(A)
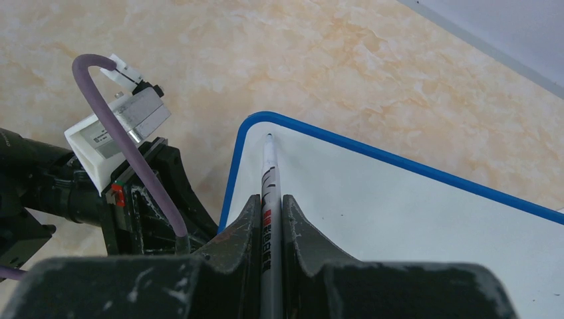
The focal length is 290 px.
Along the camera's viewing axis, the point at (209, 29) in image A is fifteen inches out.
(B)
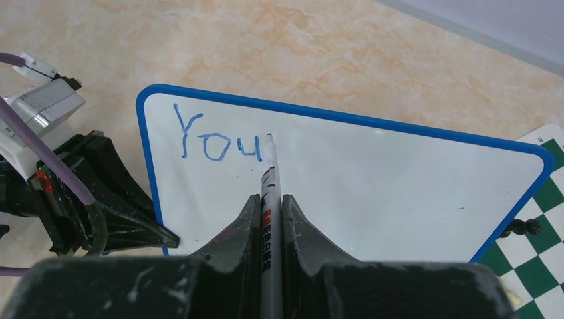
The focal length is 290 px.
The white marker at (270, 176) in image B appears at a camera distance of six inches.
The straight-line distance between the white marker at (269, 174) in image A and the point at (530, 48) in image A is eighteen inches.
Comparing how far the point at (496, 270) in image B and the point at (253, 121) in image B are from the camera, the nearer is the point at (253, 121) in image B.
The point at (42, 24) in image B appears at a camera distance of sixteen inches.
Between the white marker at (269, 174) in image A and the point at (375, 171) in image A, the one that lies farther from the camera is the point at (375, 171) in image A.
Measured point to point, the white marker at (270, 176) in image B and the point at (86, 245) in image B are nine inches apart.
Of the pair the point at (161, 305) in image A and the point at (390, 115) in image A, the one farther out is the point at (390, 115) in image A.
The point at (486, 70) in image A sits sixteen inches from the camera.
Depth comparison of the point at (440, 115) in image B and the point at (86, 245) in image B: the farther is the point at (440, 115) in image B.
